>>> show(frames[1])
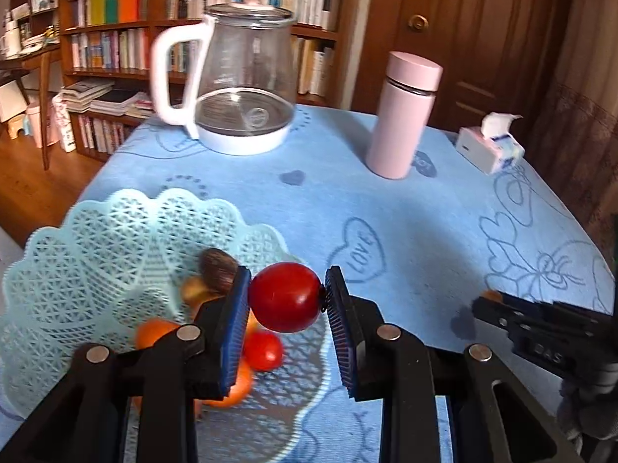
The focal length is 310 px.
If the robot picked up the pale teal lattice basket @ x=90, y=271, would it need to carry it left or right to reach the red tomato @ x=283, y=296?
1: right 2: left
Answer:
1
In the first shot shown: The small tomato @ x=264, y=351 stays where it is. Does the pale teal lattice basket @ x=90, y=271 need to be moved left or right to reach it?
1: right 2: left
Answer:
1
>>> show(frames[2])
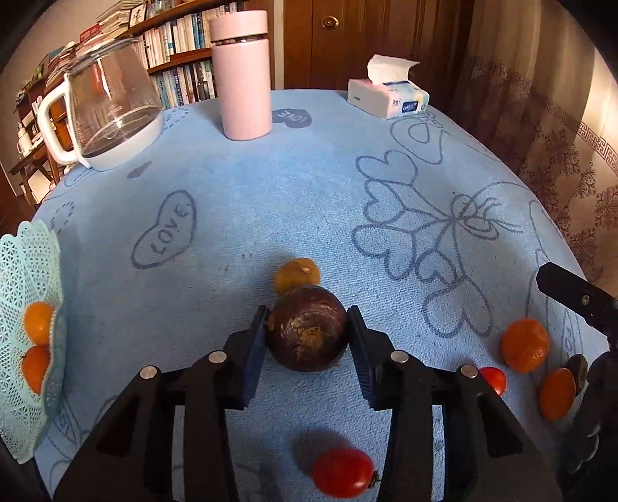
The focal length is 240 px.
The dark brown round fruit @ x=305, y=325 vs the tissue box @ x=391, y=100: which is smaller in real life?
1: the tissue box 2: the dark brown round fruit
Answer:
2
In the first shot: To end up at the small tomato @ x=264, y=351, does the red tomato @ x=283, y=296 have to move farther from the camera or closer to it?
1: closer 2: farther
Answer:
2
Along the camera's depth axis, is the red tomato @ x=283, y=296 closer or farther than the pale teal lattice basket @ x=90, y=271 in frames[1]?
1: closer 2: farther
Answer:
1
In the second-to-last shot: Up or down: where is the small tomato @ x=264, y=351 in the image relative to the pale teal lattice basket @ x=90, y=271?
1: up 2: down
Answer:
2
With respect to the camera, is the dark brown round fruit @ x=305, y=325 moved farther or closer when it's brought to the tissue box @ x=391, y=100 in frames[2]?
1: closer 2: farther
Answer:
2
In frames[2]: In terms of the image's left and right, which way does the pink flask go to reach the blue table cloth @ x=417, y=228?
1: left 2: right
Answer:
2
